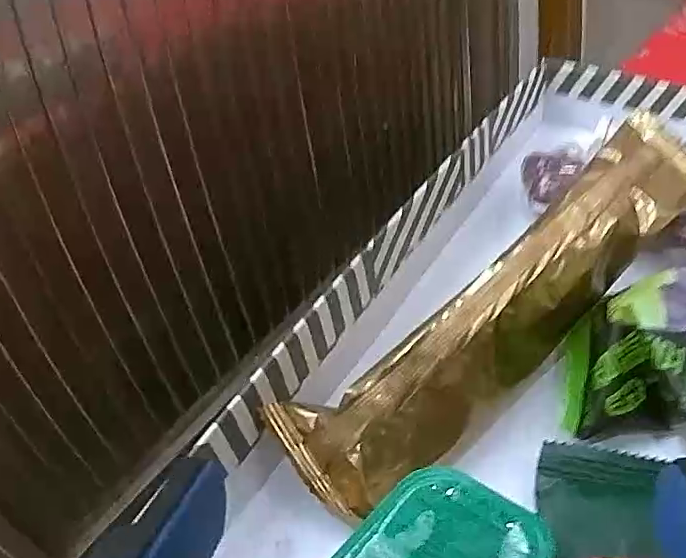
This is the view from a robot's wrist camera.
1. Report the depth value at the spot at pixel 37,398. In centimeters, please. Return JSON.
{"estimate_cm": 35.2}
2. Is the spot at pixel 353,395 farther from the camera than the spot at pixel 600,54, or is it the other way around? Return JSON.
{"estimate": "spot at pixel 600,54"}
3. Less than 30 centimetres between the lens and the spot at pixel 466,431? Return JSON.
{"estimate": true}
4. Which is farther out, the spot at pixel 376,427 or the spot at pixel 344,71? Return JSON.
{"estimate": "spot at pixel 344,71"}
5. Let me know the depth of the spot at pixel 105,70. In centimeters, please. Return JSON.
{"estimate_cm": 32.8}
